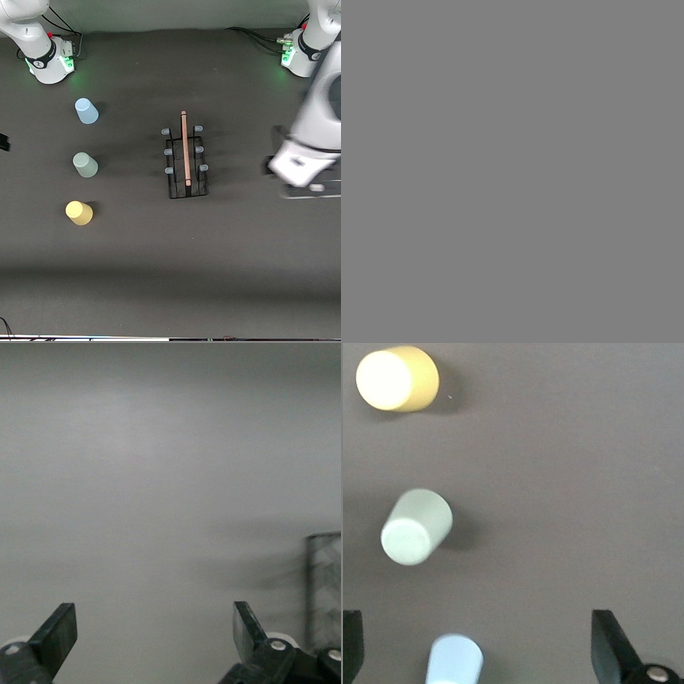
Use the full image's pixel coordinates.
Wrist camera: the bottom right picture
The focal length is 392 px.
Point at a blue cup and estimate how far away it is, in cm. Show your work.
Position in the image: (453, 678)
Edge pixels: (427, 670), (476, 683)
Size in the image = sqrt((476 - 427)**2 + (683 - 670)**2) = 51 px
True size ~ 6.7 cm
Distance from the camera = focal length * true size / size in the image = 392 * 6.7 / 51 = 51.5 cm
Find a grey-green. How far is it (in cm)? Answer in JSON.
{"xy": [414, 529], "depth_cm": 42.0}
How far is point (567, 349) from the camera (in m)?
0.445
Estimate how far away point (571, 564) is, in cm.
52.2
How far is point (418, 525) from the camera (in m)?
0.422
